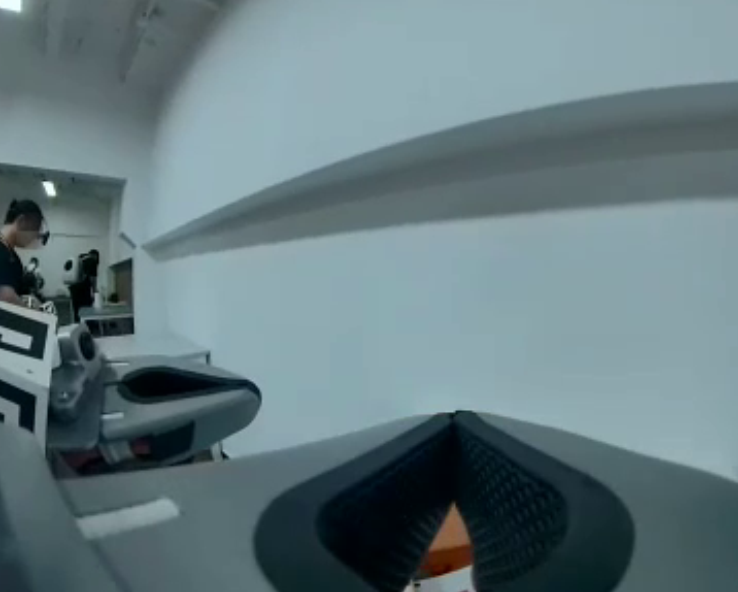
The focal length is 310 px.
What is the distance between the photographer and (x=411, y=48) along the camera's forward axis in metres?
0.590

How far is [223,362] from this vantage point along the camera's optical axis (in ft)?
6.067

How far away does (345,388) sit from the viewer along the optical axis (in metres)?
1.071

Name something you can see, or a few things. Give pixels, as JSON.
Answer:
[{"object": "person", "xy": [9, 254]}]

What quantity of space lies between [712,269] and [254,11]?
6.943 ft

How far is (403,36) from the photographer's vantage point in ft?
1.985

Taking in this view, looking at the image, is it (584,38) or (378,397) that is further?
(378,397)

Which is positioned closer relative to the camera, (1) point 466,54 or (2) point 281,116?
(1) point 466,54

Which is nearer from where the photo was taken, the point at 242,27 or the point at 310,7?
the point at 310,7

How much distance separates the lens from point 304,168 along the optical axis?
2.874ft

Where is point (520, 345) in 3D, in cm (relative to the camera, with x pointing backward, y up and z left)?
(-63.2, -11.7, -32.9)

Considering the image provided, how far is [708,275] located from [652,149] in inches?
10.59

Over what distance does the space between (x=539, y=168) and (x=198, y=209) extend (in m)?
1.617

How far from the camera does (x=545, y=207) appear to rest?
563 mm

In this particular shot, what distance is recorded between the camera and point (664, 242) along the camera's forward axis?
0.395 metres

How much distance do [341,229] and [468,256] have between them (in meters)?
0.477

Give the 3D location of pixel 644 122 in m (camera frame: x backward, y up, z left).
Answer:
(-0.373, 0.325, -0.492)

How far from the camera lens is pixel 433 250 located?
0.779 m
